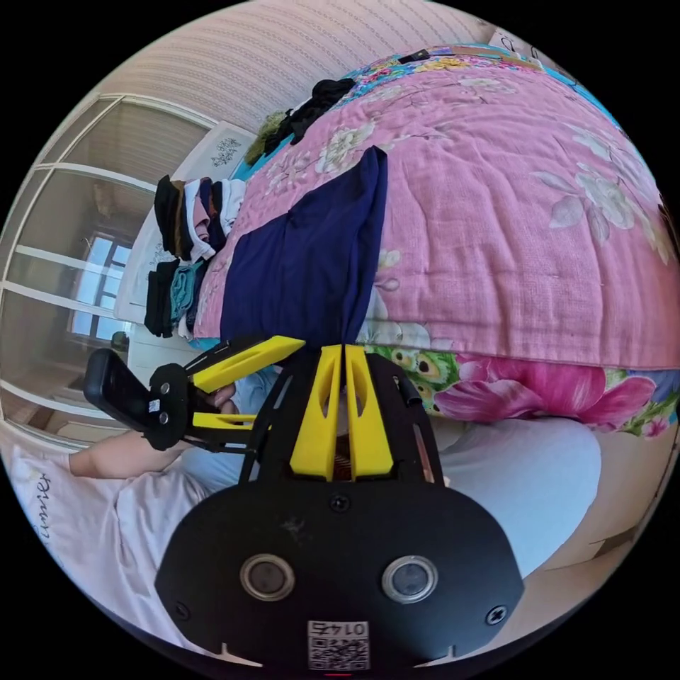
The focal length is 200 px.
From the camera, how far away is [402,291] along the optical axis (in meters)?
0.177

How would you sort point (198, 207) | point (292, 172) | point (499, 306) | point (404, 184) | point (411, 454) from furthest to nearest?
point (198, 207) → point (292, 172) → point (404, 184) → point (499, 306) → point (411, 454)

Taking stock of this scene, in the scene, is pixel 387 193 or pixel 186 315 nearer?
pixel 387 193

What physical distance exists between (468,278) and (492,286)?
0.021m

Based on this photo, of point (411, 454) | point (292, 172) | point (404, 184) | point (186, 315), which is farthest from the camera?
point (186, 315)

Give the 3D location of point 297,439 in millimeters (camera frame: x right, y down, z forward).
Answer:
(-16, 34, 67)

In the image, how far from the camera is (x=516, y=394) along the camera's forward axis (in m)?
0.124

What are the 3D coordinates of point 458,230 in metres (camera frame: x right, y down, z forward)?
(0.105, -0.104, 0.141)

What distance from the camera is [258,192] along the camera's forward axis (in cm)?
54.7

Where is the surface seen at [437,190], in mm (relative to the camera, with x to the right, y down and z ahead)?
(101, -164, 155)

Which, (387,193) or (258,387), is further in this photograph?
(258,387)

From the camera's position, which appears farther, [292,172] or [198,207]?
[198,207]

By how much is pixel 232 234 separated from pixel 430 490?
2.693 ft

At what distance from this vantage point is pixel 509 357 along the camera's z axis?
0.123 meters

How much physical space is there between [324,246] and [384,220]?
82 millimetres

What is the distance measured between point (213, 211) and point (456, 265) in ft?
2.909

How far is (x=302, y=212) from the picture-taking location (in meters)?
0.301

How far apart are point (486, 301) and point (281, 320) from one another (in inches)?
10.19

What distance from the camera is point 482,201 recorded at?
125mm

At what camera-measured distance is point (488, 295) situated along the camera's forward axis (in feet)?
0.420

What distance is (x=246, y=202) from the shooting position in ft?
1.991

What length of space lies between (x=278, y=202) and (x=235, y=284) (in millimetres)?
244

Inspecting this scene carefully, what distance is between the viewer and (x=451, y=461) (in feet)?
0.532
